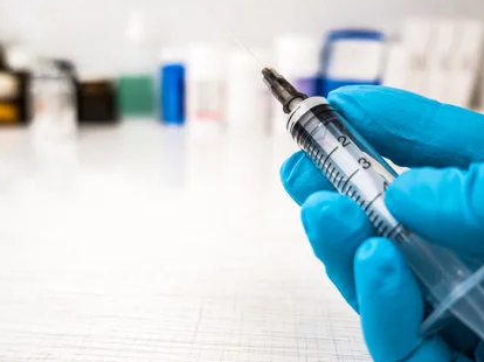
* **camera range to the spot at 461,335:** 36.5 centimetres.
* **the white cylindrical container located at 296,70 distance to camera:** 67.7 centimetres.
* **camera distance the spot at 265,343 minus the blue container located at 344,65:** -30.5 centimetres.
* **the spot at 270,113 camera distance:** 71.8 centimetres.
